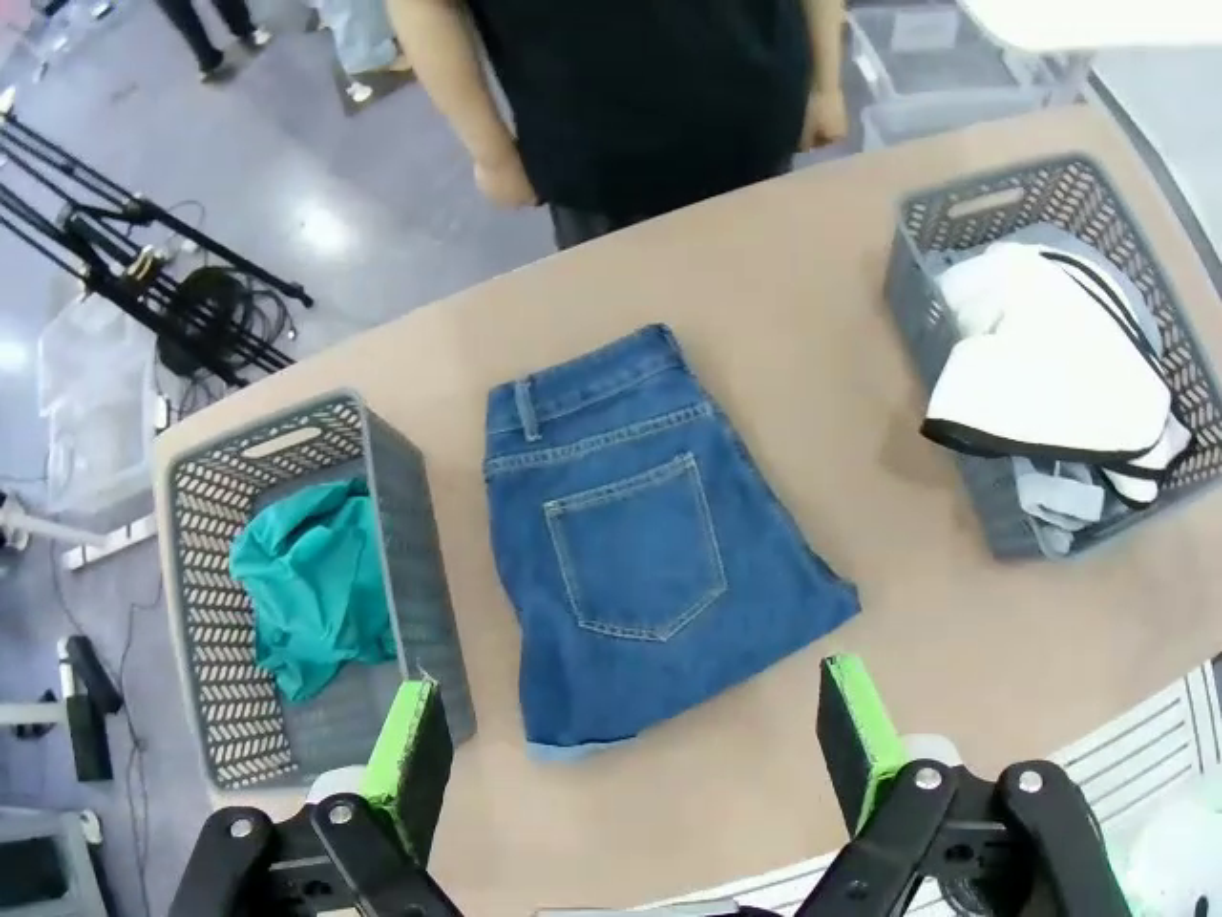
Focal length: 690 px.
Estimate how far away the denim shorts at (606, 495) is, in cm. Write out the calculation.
Real size ~ 29.5 cm
Opposite edges: (545, 372), (707, 696)
Size in the image = sqrt((707 - 545)**2 + (696 - 372)**2) = 362 px
Depth = focal length * real size / size in the image = 690 * 29.5 / 362 = 56.2 cm
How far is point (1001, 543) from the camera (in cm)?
47.9
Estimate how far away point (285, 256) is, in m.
1.797
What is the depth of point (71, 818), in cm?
144.5
